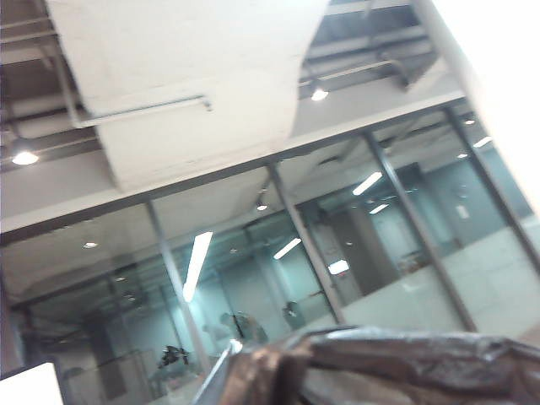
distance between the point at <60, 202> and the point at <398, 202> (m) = 2.9
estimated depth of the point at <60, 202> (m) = 2.7
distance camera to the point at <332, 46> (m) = 3.4
